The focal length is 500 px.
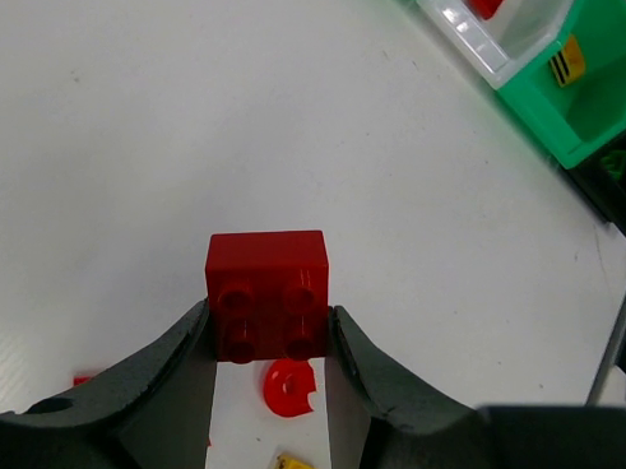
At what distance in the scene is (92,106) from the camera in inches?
13.29

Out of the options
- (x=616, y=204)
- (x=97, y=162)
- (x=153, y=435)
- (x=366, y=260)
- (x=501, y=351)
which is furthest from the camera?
(x=616, y=204)

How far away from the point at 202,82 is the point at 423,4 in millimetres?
235

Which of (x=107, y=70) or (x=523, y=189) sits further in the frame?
(x=523, y=189)

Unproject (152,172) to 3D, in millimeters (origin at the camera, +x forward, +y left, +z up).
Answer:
(349, 113, 43)

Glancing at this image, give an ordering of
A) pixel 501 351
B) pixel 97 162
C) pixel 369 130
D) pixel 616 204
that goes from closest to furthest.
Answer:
1. pixel 97 162
2. pixel 369 130
3. pixel 501 351
4. pixel 616 204

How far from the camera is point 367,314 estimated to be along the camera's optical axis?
0.415 m

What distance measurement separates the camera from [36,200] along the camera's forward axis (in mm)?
309

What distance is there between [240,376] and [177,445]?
26.9cm

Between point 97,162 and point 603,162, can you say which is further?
point 603,162

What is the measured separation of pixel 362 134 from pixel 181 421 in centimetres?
38.2

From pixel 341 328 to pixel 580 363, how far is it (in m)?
0.514

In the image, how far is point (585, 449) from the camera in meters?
0.032

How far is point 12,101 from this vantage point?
0.313 metres

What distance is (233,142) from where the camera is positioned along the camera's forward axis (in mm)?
385

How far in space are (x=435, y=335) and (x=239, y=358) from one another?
0.343 meters

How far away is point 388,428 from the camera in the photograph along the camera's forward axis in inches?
2.40

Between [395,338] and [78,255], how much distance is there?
25.9cm

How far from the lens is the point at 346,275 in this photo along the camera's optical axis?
41.2cm

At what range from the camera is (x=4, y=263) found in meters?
0.293

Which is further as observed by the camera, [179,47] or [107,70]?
[179,47]

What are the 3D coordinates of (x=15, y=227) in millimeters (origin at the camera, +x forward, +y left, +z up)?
(300, 184, 4)

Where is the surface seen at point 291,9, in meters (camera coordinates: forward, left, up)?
(0.436, 0.019, 0.194)
